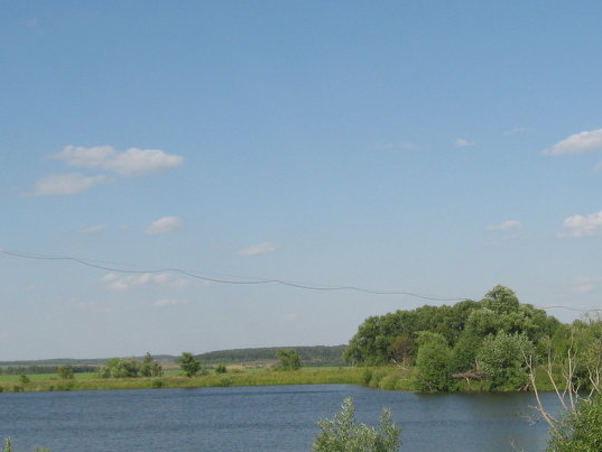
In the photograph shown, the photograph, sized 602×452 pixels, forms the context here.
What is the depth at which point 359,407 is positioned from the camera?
71.9 m

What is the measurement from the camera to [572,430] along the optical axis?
21.0 meters

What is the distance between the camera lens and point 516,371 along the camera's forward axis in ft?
248

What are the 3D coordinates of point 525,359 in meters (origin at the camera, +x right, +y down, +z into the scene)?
(20.72, 12.36, 73.23)

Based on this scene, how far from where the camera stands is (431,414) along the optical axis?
59.5 meters

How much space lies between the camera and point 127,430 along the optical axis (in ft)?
190

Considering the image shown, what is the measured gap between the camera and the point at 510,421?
49.9 metres

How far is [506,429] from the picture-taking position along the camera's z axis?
151 feet

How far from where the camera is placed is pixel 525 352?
237ft

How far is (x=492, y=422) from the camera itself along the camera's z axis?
1967 inches

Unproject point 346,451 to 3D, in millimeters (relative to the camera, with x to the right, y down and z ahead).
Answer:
(1490, 7165, 25699)

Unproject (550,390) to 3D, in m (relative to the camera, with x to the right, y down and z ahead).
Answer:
(22.13, 14.63, 69.93)
